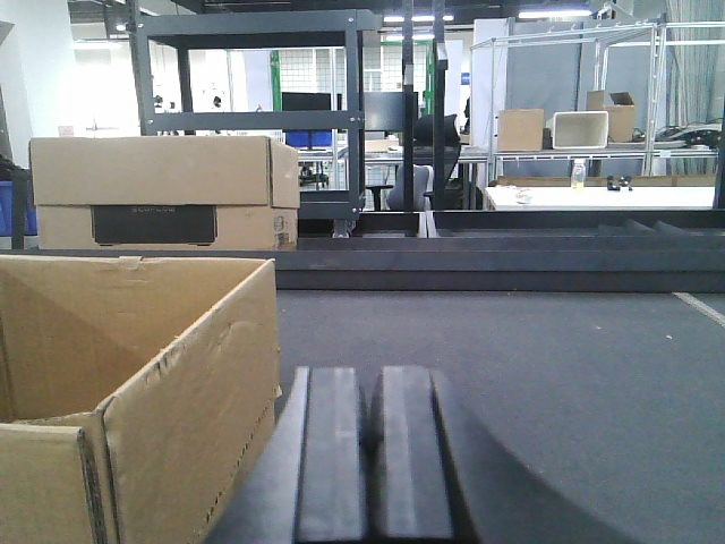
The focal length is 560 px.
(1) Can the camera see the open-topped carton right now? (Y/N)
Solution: Y
